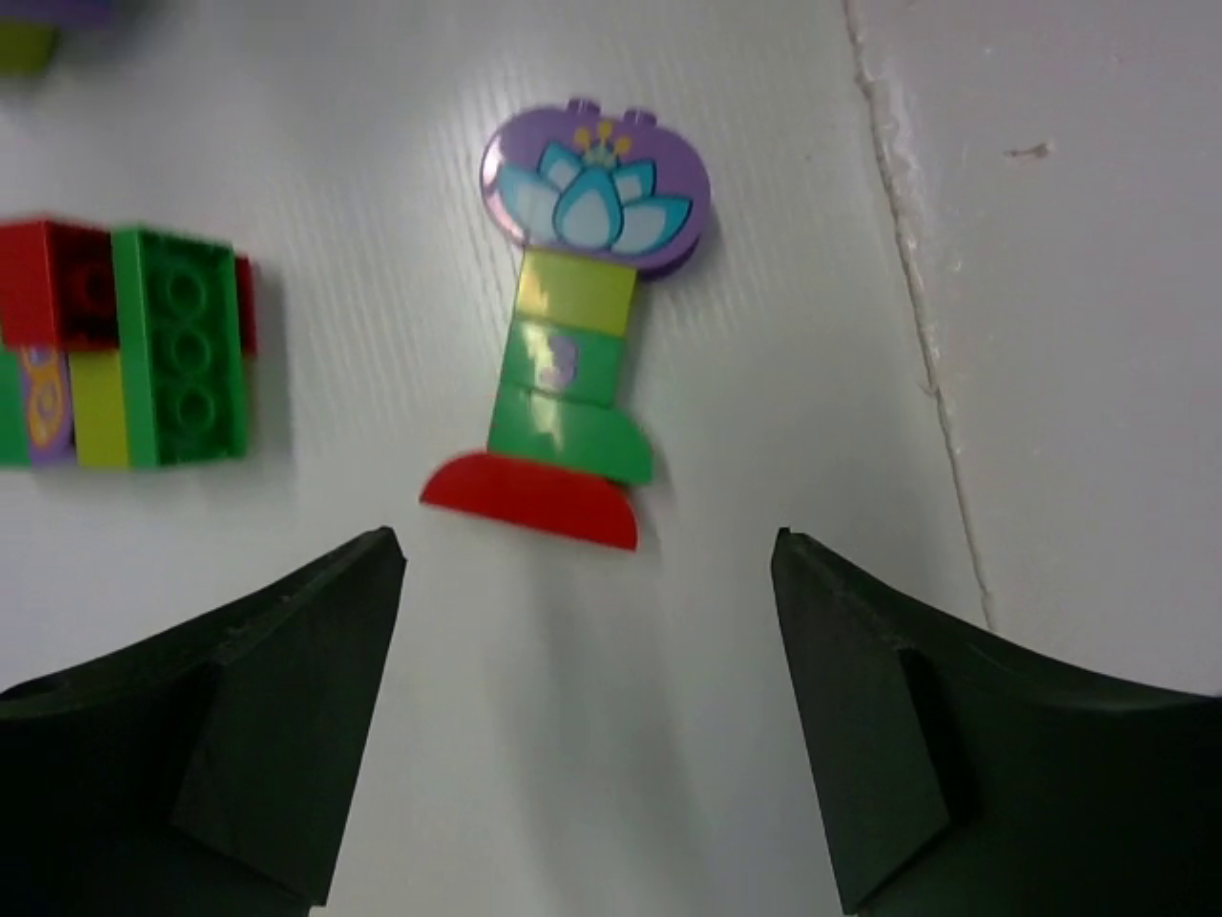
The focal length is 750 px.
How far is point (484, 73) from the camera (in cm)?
22.9
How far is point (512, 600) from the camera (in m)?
0.244
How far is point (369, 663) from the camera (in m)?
0.134
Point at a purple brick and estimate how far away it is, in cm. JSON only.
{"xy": [44, 367], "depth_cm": 20.2}
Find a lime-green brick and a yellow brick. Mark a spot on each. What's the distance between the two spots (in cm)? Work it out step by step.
Lime-green brick: at (176, 287), depth: about 20.2 cm
Yellow brick: at (569, 291), depth: about 20.4 cm
Gap across the image: about 10.7 cm
Depth gap = 20.4 - 20.2 = 0.2 cm
Straight-line distance = sqrt(gap across the image^2 + depth gap^2) = sqrt(10.7^2 + 0.2^2) = 10.7 cm
